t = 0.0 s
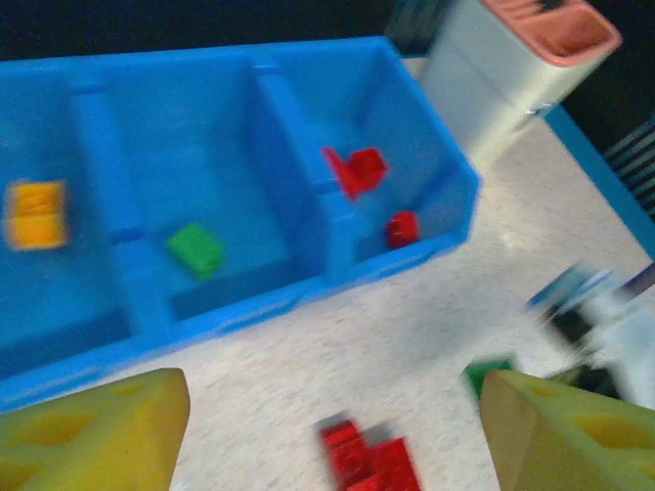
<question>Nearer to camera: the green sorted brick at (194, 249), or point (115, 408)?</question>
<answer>Point (115, 408).</answer>
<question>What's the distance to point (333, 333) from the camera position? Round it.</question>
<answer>0.39 metres.</answer>
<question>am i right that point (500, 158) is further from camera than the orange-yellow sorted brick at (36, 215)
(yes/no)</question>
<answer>Yes.</answer>
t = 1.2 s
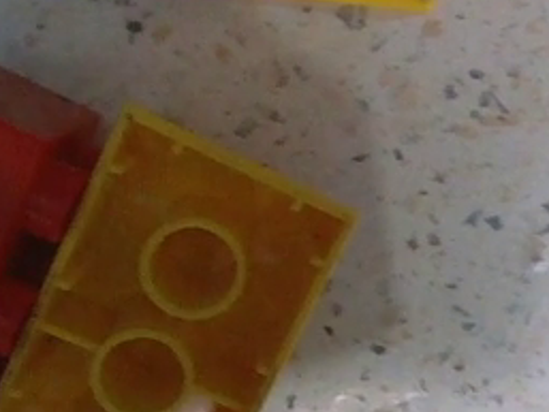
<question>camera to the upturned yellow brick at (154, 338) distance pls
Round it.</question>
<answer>0.10 metres.</answer>
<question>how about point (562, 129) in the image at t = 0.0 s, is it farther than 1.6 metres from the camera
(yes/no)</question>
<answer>No.</answer>
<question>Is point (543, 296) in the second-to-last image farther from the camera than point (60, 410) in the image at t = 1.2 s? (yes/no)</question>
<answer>Yes.</answer>
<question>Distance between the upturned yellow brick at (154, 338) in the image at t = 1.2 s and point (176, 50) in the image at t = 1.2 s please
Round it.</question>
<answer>0.04 metres.</answer>
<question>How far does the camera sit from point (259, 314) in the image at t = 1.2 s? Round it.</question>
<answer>0.11 metres.</answer>
